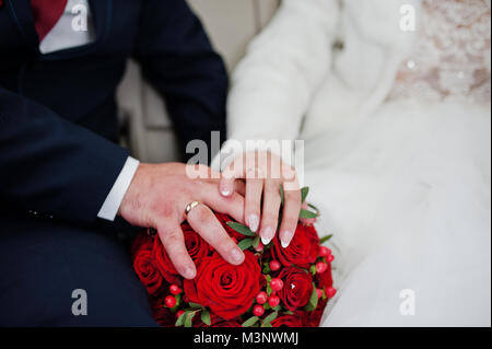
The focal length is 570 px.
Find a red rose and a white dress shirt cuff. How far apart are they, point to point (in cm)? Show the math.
Red rose: at (225, 284), depth ≈ 59.4 cm
White dress shirt cuff: at (118, 190), depth ≈ 66.8 cm
Offset across the image ≈ 15.9 cm
Depth offset = 66.8 − 59.4 = 7.4 cm
Straight-line distance = √(offset across the image² + depth offset²) = √(15.9² + 7.4²) = 17.5 cm
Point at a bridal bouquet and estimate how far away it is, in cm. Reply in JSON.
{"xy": [239, 286], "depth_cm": 58.6}
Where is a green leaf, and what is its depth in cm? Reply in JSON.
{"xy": [313, 300], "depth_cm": 62.4}
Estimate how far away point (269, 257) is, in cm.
63.7
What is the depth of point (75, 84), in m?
0.770
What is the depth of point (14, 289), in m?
0.573
